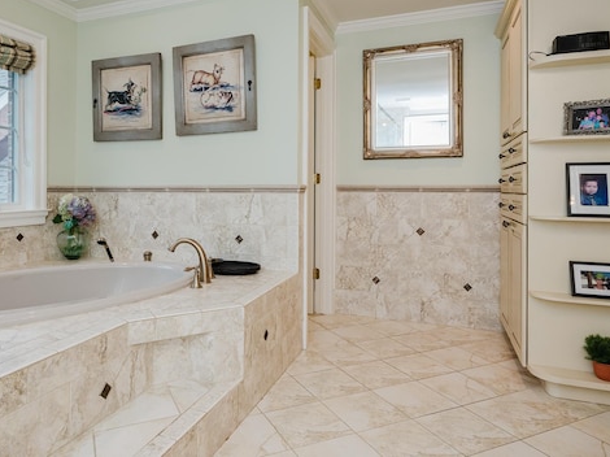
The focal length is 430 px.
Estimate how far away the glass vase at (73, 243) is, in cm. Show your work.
Opposite edges: (71, 230), (71, 260)
Actual size ≈ 20.7 cm
Apparent size = 260 − 230 = 30 px
Distance = focal length × actual size ÷ apparent size = 430 × 20.7 ÷ 30 = 296.7 cm
